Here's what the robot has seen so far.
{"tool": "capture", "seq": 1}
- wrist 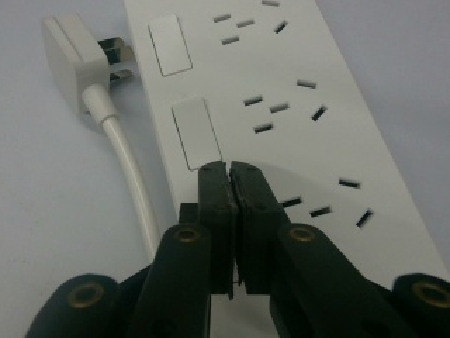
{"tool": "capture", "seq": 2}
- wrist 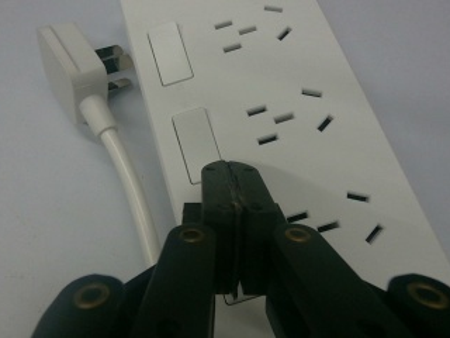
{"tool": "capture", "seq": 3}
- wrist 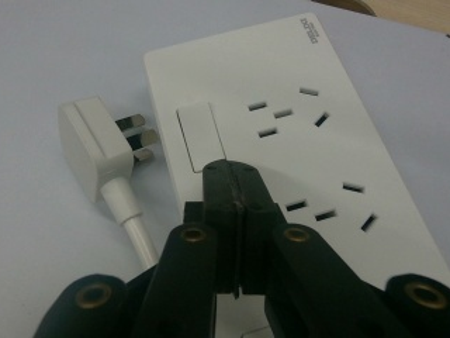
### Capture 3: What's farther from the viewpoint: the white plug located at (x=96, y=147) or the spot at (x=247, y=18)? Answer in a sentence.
Given the white plug located at (x=96, y=147) and the spot at (x=247, y=18), the farther one from the lens is the spot at (x=247, y=18).

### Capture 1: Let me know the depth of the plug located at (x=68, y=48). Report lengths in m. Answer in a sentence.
The distance between the lens and the plug located at (x=68, y=48) is 0.122 m.

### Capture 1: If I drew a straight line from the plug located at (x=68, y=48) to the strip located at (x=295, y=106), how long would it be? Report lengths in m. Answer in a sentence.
The real-world distance between the plug located at (x=68, y=48) and the strip located at (x=295, y=106) is approximately 0.097 m.

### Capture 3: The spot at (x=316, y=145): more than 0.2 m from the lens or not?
no

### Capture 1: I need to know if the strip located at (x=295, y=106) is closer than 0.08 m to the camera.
no

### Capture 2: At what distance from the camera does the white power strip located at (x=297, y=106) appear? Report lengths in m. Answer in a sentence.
The depth of the white power strip located at (x=297, y=106) is 0.122 m.

